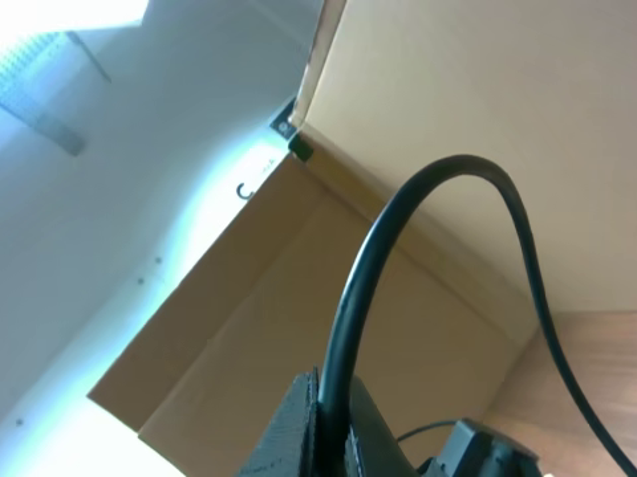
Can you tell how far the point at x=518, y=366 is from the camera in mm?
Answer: about 993 millimeters
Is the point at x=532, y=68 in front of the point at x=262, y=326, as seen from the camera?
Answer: yes
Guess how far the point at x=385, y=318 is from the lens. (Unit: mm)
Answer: about 994 millimeters
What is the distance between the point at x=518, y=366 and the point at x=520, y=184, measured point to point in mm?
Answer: about 492 millimeters
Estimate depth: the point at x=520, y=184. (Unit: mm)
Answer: about 723 millimeters
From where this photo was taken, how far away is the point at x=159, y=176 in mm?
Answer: about 2155 millimeters
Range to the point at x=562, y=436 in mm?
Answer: about 749 millimeters
